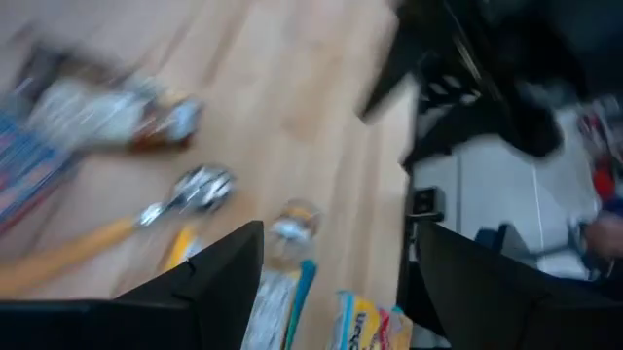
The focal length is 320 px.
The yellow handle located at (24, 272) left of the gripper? yep
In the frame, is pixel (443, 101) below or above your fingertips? above
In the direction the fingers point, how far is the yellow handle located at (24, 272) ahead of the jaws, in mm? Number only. 62
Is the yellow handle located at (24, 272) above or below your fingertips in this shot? below
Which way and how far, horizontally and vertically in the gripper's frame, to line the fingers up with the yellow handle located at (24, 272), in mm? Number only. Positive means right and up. [-187, -64]
